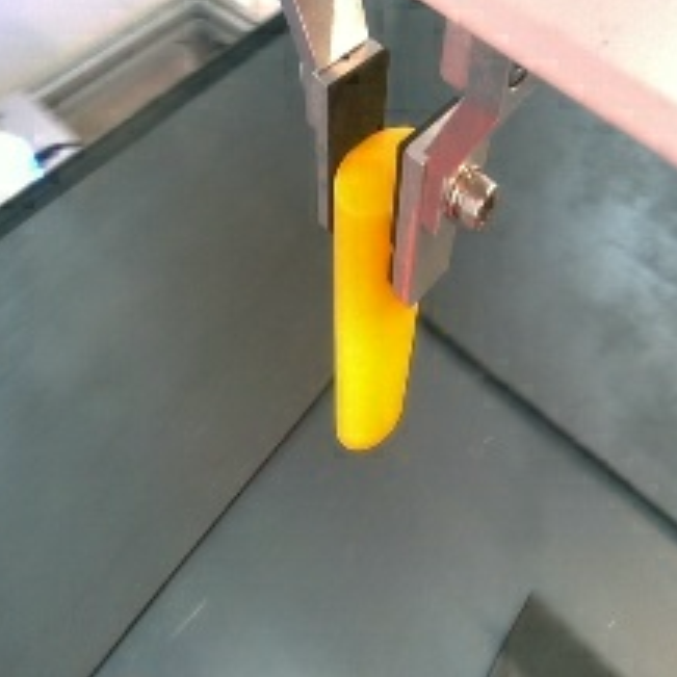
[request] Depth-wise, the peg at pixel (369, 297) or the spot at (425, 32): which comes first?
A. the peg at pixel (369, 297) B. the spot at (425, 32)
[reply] A. the peg at pixel (369, 297)
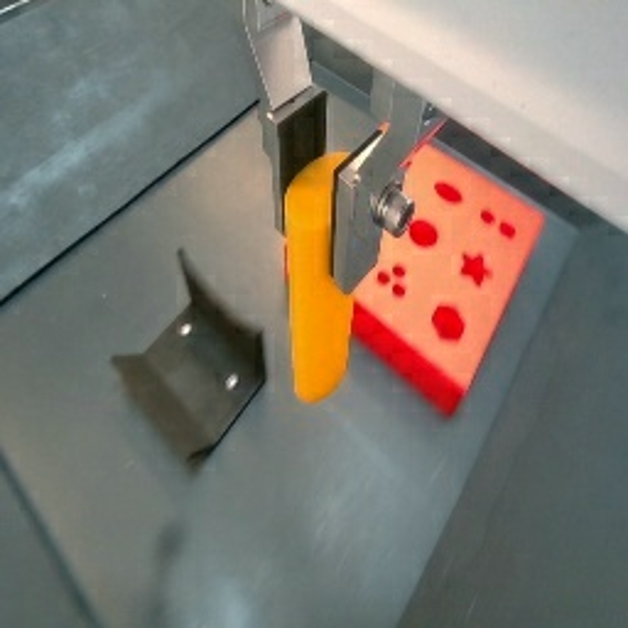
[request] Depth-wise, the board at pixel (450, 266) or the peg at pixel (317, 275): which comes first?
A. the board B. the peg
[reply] B. the peg
